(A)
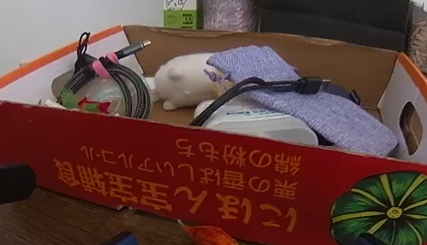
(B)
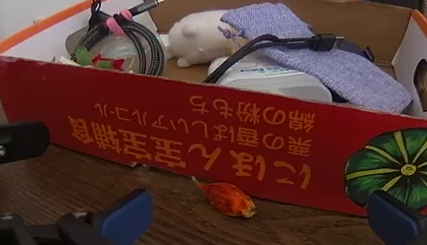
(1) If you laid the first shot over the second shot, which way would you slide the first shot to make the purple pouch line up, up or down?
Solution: up
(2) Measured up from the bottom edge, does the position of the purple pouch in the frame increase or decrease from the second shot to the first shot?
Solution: decrease
